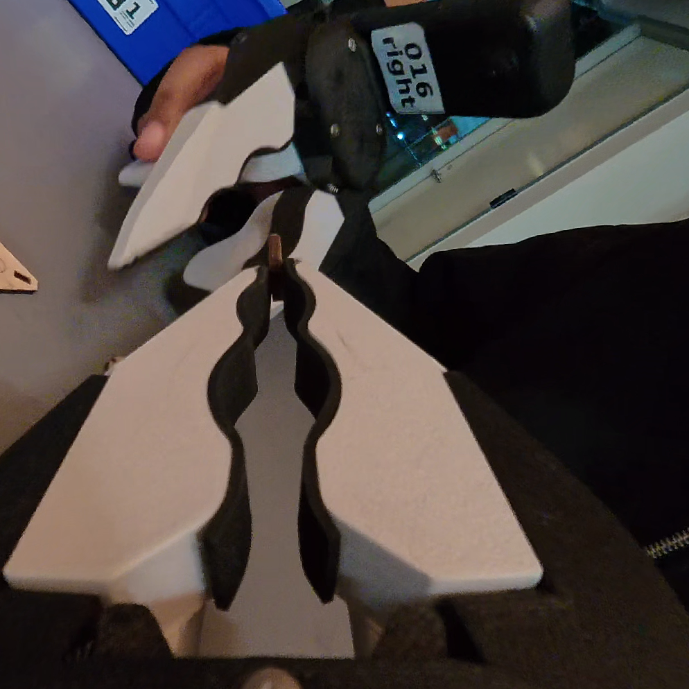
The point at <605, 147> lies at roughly 3.059 metres from the camera.
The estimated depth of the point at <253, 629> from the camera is 0.202 metres.
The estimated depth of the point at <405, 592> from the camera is 0.068 metres.
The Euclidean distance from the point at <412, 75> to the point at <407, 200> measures 3.968 metres.
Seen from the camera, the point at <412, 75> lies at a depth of 0.243 metres.
